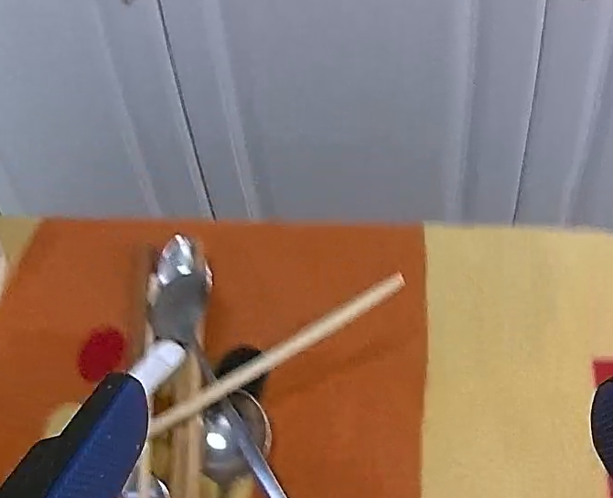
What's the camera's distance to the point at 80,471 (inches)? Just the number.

3.2

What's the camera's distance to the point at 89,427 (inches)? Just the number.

3.5

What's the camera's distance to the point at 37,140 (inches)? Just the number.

31.6

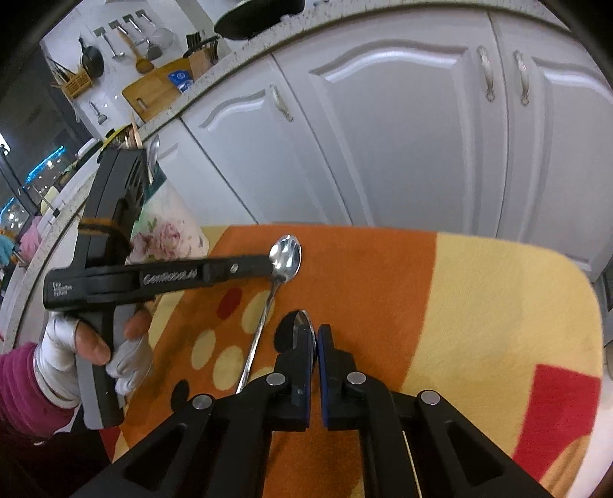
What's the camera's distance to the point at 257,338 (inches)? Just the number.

7.0

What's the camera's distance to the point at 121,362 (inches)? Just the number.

4.7

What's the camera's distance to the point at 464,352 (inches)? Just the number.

4.4

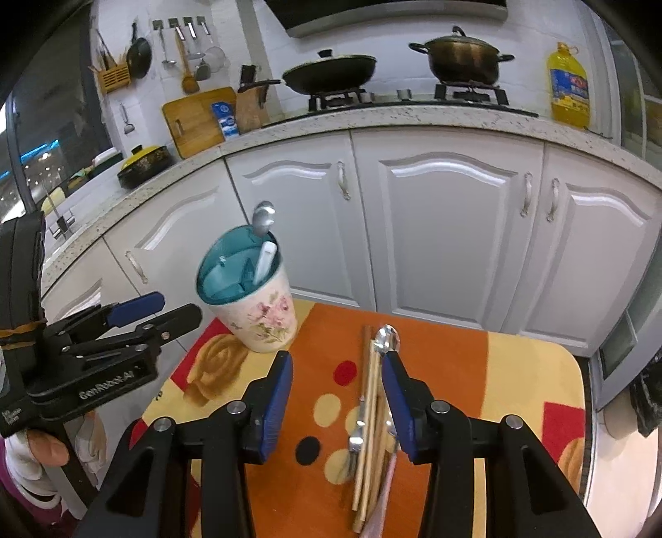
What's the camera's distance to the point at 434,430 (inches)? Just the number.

2.7

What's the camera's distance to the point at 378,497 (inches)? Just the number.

7.1

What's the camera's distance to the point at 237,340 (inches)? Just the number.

14.8

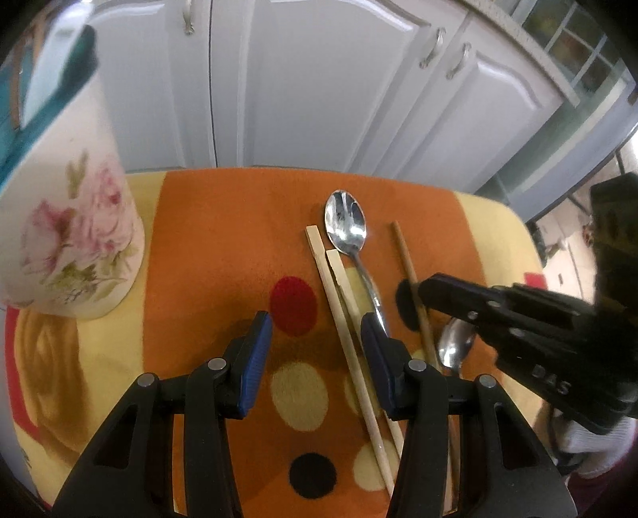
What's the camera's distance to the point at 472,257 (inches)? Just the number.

7.3

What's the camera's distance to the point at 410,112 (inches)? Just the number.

18.3

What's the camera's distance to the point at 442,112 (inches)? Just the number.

17.9

